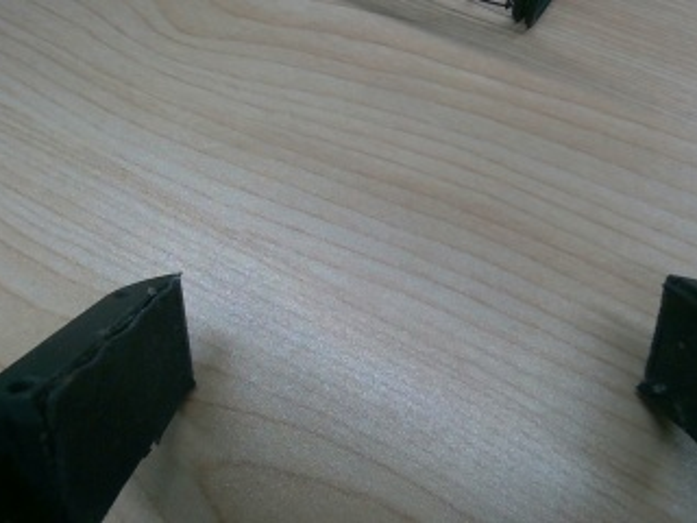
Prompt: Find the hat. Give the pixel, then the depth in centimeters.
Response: Not in view.

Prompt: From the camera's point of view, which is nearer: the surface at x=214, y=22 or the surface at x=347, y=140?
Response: surface at x=347, y=140

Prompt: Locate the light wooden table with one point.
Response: x=406, y=164

